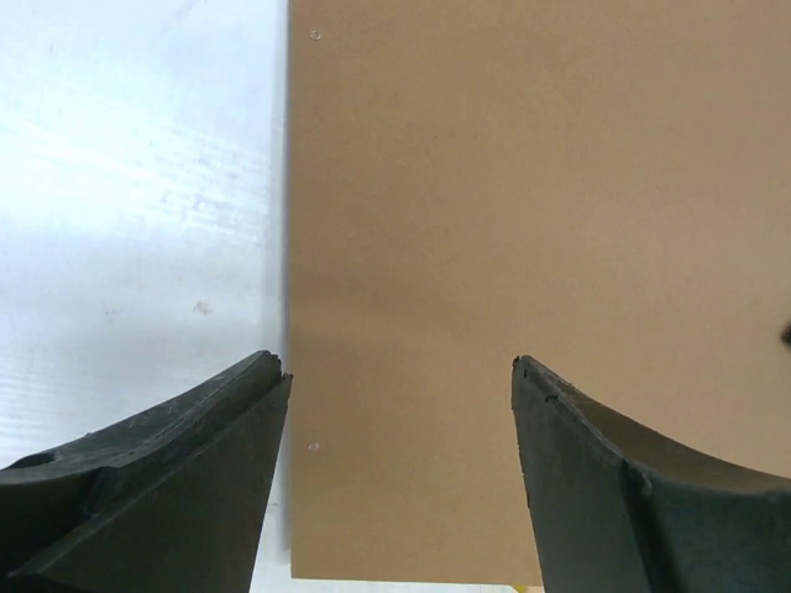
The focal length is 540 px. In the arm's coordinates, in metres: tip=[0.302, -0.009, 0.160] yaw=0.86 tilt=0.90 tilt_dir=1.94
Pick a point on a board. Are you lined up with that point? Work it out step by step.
Board: pixel (585, 247)
Going straight down, the gripper lands at: (254, 303)
Error right in the picture ~ 0.146 m
Error up in the picture ~ 0.029 m
Picture right, in the arm's axes = (cos(yaw), sin(yaw)) = (cos(0.86), sin(0.86)) = (0.652, 0.758)
Picture up, in the arm's axes = (-sin(yaw), cos(yaw)) = (-0.758, 0.652)
Move = error right * picture right + error up * picture up = 0.146 * (0.652, 0.758) + 0.029 * (-0.758, 0.652) = (0.073, 0.130) m
New position = tip + move = (0.302, -0.009) + (0.073, 0.130) = (0.375, 0.121) m
Length of the move = sqrt(0.073**2 + 0.130**2) = 0.149 m
Lined up (within 0.02 m)? 0.149 >= 0.02, so no
